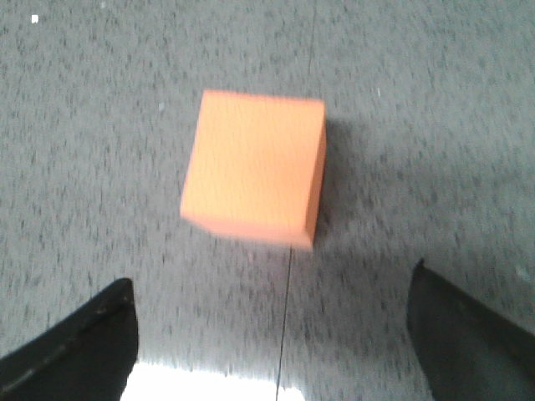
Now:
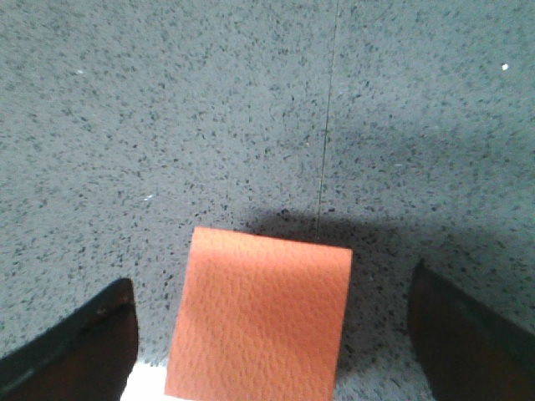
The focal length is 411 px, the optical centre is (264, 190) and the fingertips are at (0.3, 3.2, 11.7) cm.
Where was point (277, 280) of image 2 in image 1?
[267, 129]
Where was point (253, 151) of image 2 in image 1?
[250, 67]
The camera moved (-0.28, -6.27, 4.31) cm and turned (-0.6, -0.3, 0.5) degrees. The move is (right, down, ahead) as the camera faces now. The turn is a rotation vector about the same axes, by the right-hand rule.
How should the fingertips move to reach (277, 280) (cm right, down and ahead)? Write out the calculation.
Match in image 1: (267, 129)
Lens distortion: small
With the camera's turn undone = (267, 129) rotated by (0.6, 0.3, -0.5) degrees = (269, 125)
Shift in y = 125 - 280 = -155 px
Pixels from centre = 125 - 190 = -65 px
Depth = (focal length · move down - pixels from centre · move ahead) / shift = (411 · (-6.27) - (-65) · 4.31) / (-155) = (-2576.97 - (-280.15)) / (-155) = -2296.82 / (-155) = 14.8 cm
Right of the camera = (x - centre x) · depth / focal length = (277 - 264) · 14.8 / 411 = 0.5 cm
Down from the camera = (y - centre y) · depth / focal length = (280 - 190) · 14.8 / 411 = 3.2 cm
From the fingertips = (right, down, depth) - fingertips = (0.5, 3.2, 14.8) - (0.3, 3.2, 11.7) = (0.2, 0.0, 3.1) cm
Between the fingers? no
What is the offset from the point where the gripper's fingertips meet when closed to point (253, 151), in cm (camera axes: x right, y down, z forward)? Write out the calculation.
Match in image 1: (250, 67)
Lens distortion: small
With the camera's turn undone = (250, 67) rotated by (0.6, 0.3, -0.5) degrees = (251, 62)
Shift in y = 62 - 151 = -89 px
Pixels from centre = 62 - 190 = -128 px
Depth = (focal length · move down - pixels from centre · move ahead) / shift = (411 · (-6.27) - (-128) · 4.31) / (-89) = (-2576.97 - (-551.68)) / (-89) = -2025.29 / (-89) = 22.8 cm
Right of the camera = (x - centre x) · depth / focal length = (253 - 264) · 22.8 / 411 = -0.6 cm
Down from the camera = (y - centre y) · depth / focal length = (151 - 190) · 22.8 / 411 = -2.2 cm
From the fingertips = (right, down, depth) - fingertips = (-0.6, -2.2, 22.8) - (0.3, 3.2, 11.7) = (-0.9, -5.4, 11.1) cm
Between the fingers? no
